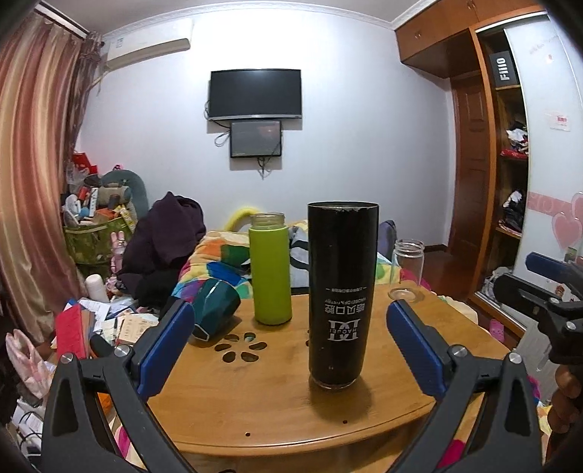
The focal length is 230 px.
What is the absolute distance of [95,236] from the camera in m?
1.24

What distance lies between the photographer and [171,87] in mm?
1452

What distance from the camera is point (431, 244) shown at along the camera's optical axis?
89.97 inches

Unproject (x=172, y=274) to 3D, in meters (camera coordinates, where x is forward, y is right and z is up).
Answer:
(0.789, -0.449, -0.144)

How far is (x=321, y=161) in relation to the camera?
185.2 centimetres

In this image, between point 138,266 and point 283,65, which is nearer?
point 138,266

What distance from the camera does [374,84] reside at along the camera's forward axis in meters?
1.71

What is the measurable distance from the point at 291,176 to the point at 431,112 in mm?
1690

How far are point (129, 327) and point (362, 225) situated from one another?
743 mm

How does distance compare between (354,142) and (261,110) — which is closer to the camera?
(261,110)

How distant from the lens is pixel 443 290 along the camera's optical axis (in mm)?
1549

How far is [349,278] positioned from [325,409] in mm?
153

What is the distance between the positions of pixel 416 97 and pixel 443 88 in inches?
20.56

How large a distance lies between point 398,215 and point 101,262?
2.63m

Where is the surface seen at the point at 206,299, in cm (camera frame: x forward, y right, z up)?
(33.0, -13.1, -9.7)

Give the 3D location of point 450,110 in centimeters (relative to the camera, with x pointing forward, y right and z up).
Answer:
(184.2, 177.5, 140.1)

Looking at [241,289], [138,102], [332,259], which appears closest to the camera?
[332,259]

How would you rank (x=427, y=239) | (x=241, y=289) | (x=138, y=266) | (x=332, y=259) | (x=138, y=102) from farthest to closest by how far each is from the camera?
1. (x=427, y=239)
2. (x=138, y=102)
3. (x=138, y=266)
4. (x=241, y=289)
5. (x=332, y=259)

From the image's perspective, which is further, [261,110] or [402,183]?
[402,183]

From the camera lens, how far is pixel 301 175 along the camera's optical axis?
186.1cm

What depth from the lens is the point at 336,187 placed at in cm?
193.4

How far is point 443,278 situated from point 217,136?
2276 mm

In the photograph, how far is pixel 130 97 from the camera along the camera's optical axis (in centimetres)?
139.2
